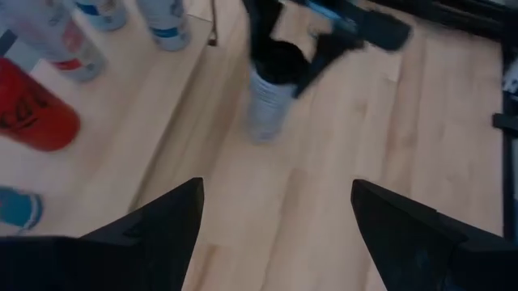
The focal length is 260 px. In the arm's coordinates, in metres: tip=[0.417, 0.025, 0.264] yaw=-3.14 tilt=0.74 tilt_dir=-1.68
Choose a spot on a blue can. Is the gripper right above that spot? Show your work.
Blue can: pixel (20, 203)
Spot straight below the gripper: (249, 237)
Error right in the image ~ -0.245 m
Error up in the image ~ 0.025 m
Image right, in the arm's axes = (cos(yaw), sin(yaw)) = (cos(-3.14), sin(-3.14)) = (-1.000, -0.002)
Image up, in the arm's axes = (-sin(yaw), cos(yaw)) = (0.002, -1.000)
Move = error right * image right + error up * image up = -0.245 * (-1.000, -0.002) + 0.025 * (0.002, -1.000) = (0.245, -0.025) m
New position = tip + move = (0.417, 0.025) + (0.245, -0.025) = (0.662, 0.000) m
Distance to move = sqrt(0.245**2 + (-0.025)**2) = 0.246 m
Lined up (within 0.02 m)? 0.246 >= 0.02, so no
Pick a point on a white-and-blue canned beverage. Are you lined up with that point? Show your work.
White-and-blue canned beverage: pixel (163, 12)
Spot straight below the gripper: (249, 237)
Error right in the image ~ -0.117 m
Error up in the image ~ 0.244 m
Image right, in the arm's axes = (cos(yaw), sin(yaw)) = (cos(-3.14), sin(-3.14)) = (-1.000, -0.002)
Image up, in the arm's axes = (-sin(yaw), cos(yaw)) = (0.002, -1.000)
Move = error right * image right + error up * image up = -0.117 * (-1.000, -0.002) + 0.244 * (0.002, -1.000) = (0.117, -0.244) m
New position = tip + move = (0.417, 0.025) + (0.117, -0.244) = (0.534, -0.219) m
Distance to move = sqrt(0.117**2 + (-0.244)**2) = 0.271 m
Lined up (within 0.02 m)? 0.271 >= 0.02, so no
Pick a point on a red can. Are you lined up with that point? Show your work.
Red can: pixel (40, 122)
Spot straight below the gripper: (249, 237)
Error right in the image ~ -0.227 m
Error up in the image ~ 0.102 m
Image right, in the arm's axes = (cos(yaw), sin(yaw)) = (cos(-3.14), sin(-3.14)) = (-1.000, -0.002)
Image up, in the arm's axes = (-sin(yaw), cos(yaw)) = (0.002, -1.000)
Move = error right * image right + error up * image up = -0.227 * (-1.000, -0.002) + 0.102 * (0.002, -1.000) = (0.227, -0.102) m
New position = tip + move = (0.417, 0.025) + (0.227, -0.102) = (0.644, -0.077) m
Distance to move = sqrt(0.227**2 + (-0.102)**2) = 0.249 m
Lined up (within 0.02 m)? 0.249 >= 0.02, so no
